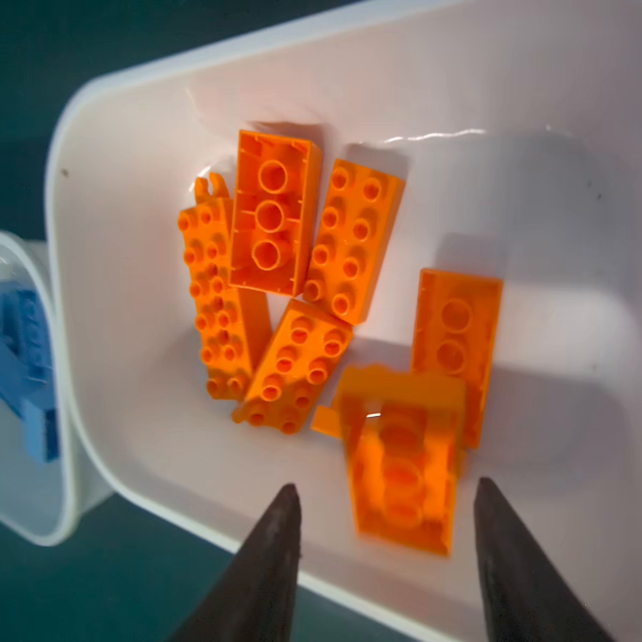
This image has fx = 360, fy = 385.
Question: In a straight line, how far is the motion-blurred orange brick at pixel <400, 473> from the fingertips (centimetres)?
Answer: 2.8 cm.

